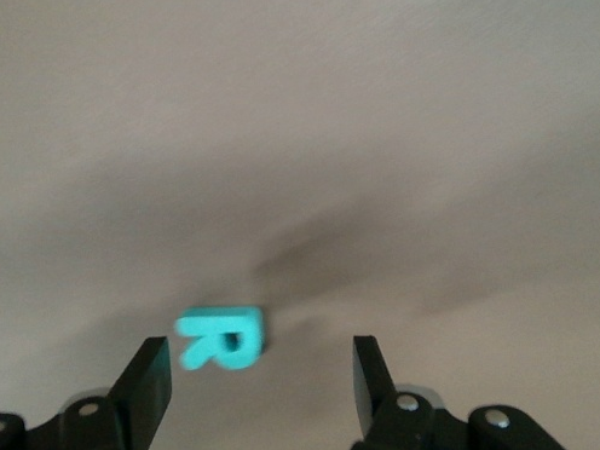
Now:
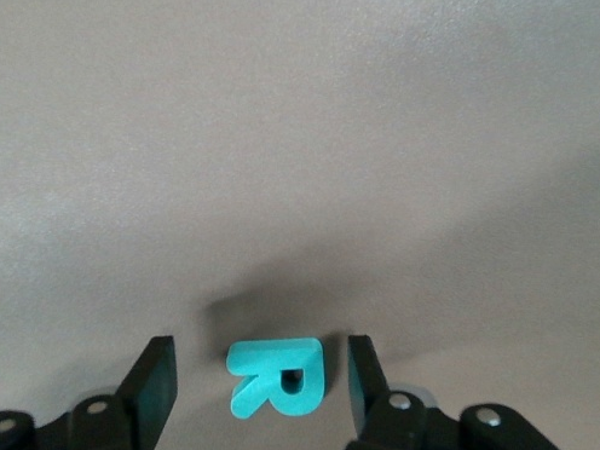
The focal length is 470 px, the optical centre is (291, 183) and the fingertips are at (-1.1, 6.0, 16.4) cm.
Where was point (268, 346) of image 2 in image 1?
[214, 313]
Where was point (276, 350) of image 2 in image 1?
[221, 316]
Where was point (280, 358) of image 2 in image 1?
[223, 323]
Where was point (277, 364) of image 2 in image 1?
[221, 328]
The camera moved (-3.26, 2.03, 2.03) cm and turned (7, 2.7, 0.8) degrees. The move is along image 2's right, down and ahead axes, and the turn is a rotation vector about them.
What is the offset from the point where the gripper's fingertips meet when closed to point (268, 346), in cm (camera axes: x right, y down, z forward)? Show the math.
Same point in image 1: (214, 313)
Lens distortion: small
Without the rotation = (214, 313) rotated by (-7, -2.7, -0.8) degrees = (190, 380)
Parallax in x = 190 - 268 = -78 px
Pixels from centre = 190 - 291 = -101 px
Depth = (focal length · move right - pixels from centre · move ahead) / parallax = (470 · (-3.26) - (-101) · 2.03) / (-78) = (-1532.2 - (-205.03)) / (-78) = -1327.17 / (-78) = 17.0 cm
Right of the camera = (x - centre x) · depth / focal length = (268 - 291) · 17.0 / 470 = -0.8 cm
Down from the camera = (y - centre y) · depth / focal length = (346 - 183) · 17.0 / 470 = 5.9 cm
From the fingertips = (right, down, depth) - fingertips = (-0.8, 5.9, 17.0) - (-1.1, 6.0, 16.4) = (0.3, -0.1, 0.6) cm
Would the fingertips close on that exact spot? maybe
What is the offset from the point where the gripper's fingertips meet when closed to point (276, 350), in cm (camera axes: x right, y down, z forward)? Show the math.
Same point in image 1: (221, 316)
Lens distortion: small
Without the rotation = (221, 316) rotated by (-7, -2.7, -0.8) degrees = (197, 383)
Parallax in x = 197 - 276 = -79 px
Pixels from centre = 197 - 291 = -94 px
Depth = (focal length · move right - pixels from centre · move ahead) / parallax = (470 · (-3.26) - (-94) · 2.03) / (-79) = (-1532.2 - (-190.82)) / (-79) = -1341.38 / (-79) = 17.0 cm
Right of the camera = (x - centre x) · depth / focal length = (276 - 291) · 17.0 / 470 = -0.5 cm
Down from the camera = (y - centre y) · depth / focal length = (350 - 183) · 17.0 / 470 = 6.0 cm
From the fingertips = (right, down, depth) - fingertips = (-0.5, 6.0, 17.0) - (-1.1, 6.0, 16.4) = (0.6, 0.0, 0.6) cm
Would the fingertips close on that exact spot? maybe
